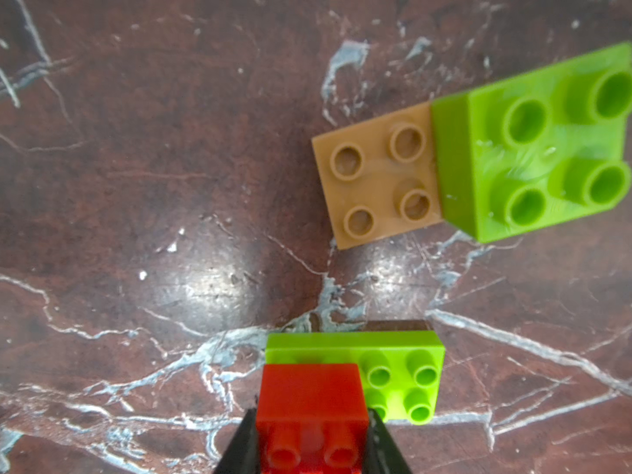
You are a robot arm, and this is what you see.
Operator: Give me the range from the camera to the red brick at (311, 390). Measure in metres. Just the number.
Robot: 0.088
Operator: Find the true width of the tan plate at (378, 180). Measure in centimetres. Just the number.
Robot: 3.1
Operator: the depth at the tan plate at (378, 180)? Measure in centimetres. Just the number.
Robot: 8.3
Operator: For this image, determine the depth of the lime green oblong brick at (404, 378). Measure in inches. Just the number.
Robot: 4.2
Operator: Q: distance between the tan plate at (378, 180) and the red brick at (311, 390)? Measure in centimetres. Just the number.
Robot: 6.1
